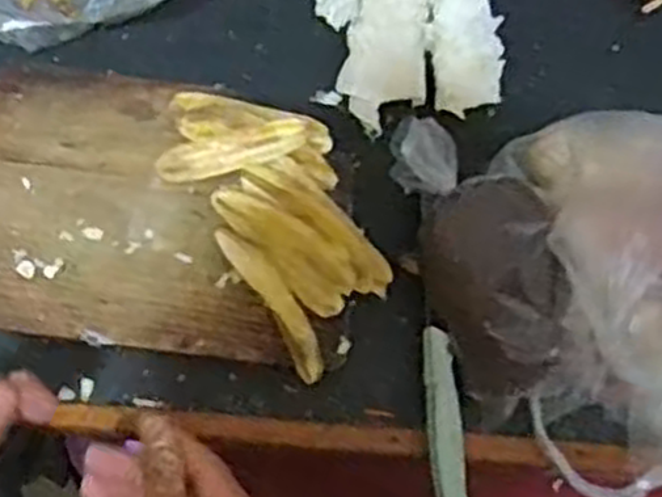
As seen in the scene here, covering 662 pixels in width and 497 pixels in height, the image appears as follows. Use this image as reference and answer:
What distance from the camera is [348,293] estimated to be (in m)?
0.527

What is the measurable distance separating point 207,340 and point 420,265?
128 mm

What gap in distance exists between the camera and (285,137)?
0.530 metres

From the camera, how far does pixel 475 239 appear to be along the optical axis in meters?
0.541

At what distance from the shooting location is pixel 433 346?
551 millimetres

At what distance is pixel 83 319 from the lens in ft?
1.664

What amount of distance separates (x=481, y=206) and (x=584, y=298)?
0.239ft

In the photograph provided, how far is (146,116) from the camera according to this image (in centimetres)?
54.9

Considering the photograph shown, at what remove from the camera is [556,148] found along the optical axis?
57.2cm

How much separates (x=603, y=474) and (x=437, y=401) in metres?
0.092

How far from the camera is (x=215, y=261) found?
533mm

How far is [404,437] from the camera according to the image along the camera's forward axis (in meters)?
0.546

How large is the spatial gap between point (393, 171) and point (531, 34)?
0.149 m

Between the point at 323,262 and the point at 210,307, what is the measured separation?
0.220ft

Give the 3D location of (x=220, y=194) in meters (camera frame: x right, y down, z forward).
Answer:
(-0.064, -0.031, 0.537)

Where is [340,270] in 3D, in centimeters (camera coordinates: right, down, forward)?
(0.2, 1.1, 52.2)

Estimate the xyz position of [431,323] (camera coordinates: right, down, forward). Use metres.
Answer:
(0.052, 0.041, 0.555)

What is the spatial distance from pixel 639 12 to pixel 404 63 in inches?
6.52
